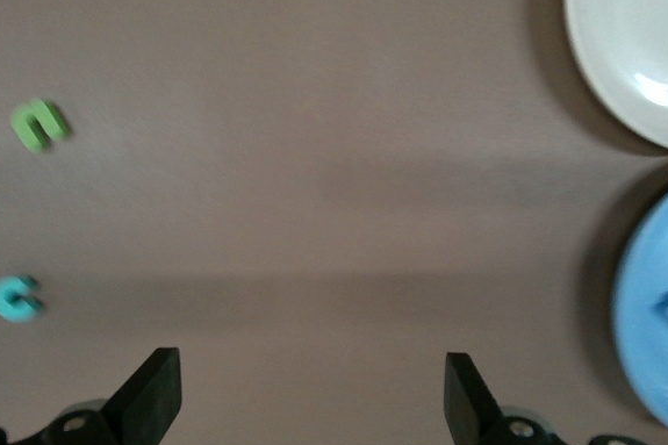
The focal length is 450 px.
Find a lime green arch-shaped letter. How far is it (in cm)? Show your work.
Location: (37, 120)
Endpoints: (17, 134), (60, 113)
Span in pixels = √((60 - 17)² + (134 - 113)²) = 48 px
Real span ≈ 2.8 cm
Depth = focal length × real span / span in pixels = 450 × 2.8 / 48 = 26.2 cm
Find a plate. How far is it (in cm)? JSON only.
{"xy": [661, 286], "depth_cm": 30.4}
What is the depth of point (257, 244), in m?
0.283
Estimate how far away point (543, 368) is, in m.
0.308
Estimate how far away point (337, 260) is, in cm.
28.9
